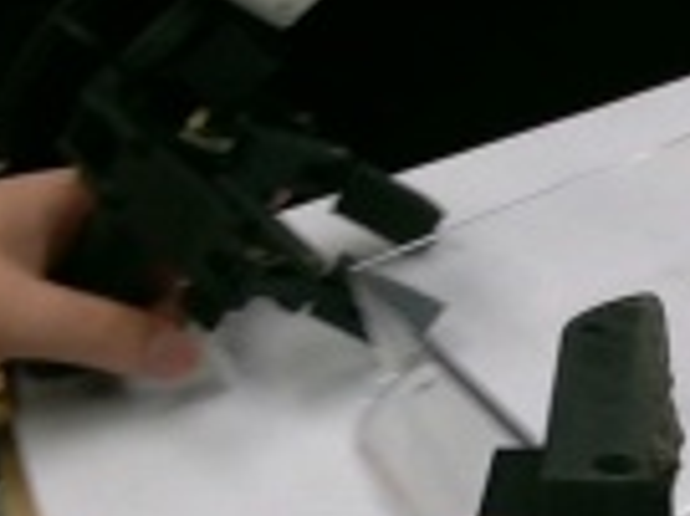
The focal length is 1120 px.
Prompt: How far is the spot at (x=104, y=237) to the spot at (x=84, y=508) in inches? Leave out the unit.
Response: 3.9

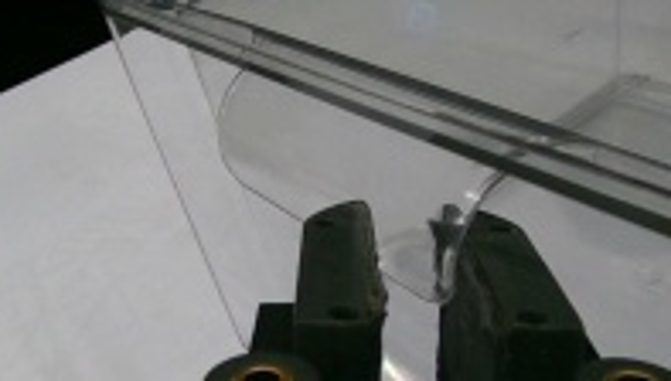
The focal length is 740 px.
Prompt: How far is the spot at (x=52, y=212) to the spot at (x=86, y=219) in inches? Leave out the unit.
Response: 0.9

